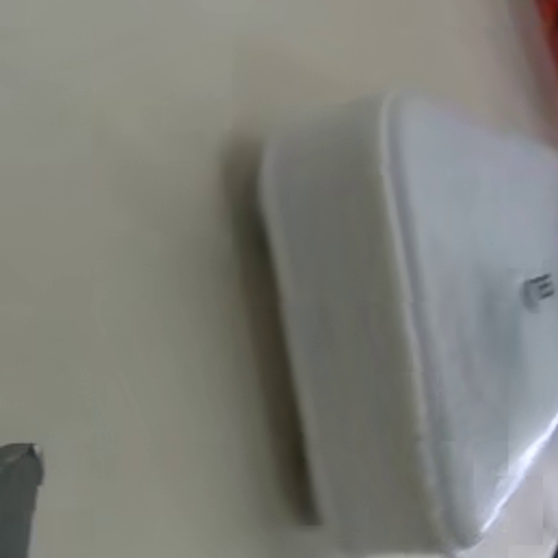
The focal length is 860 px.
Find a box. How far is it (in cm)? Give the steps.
Pixel: (427, 319)
Edges: (395, 97), (477, 543)
Size in the image = sqrt((477 - 395)^2 + (543 - 97)^2) = 453 px
Real size: about 7.7 cm
Distance from the camera = focal length * real size / size in the image = 860 * 7.7 / 453 = 14.6 cm
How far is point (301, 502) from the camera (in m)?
0.160
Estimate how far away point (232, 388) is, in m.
0.142
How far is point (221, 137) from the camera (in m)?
0.144
